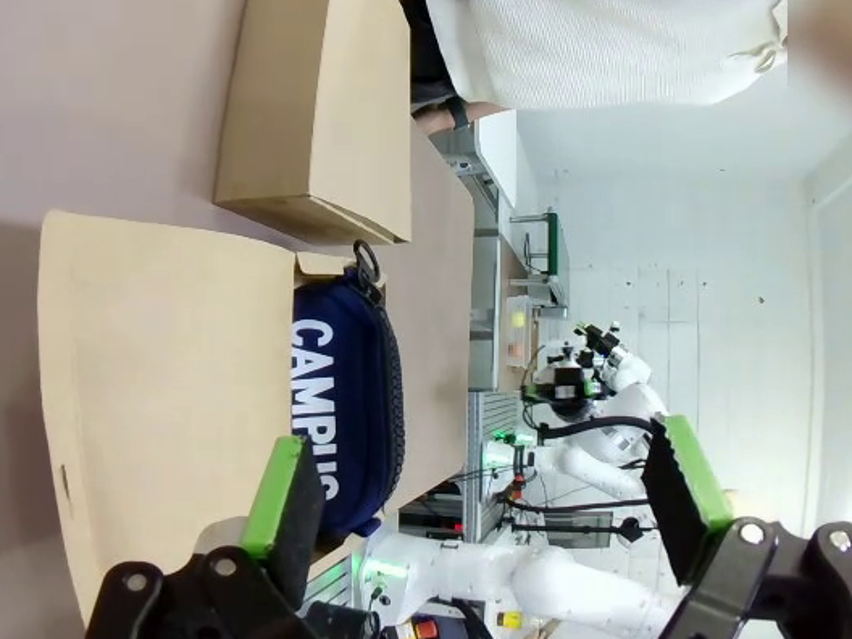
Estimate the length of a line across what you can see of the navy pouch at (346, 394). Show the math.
Physical size ~ 21.4 cm
Edge pixels: (341, 277), (353, 532)
Apparent size = sqrt((353 - 341)**2 + (532 - 277)**2) = 255 px
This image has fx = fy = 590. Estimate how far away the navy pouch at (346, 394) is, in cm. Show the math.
Distance from the camera = focal length * physical size / apparent size = 590 * 21.4 / 255 = 49.5 cm
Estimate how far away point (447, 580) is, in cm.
96.7
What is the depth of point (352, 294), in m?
0.469
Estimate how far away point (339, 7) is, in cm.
42.5
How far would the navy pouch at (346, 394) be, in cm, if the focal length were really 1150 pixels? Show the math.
Distance from the camera = focal length * physical size / apparent size = 1150 * 21.4 / 255 = 96.5 cm
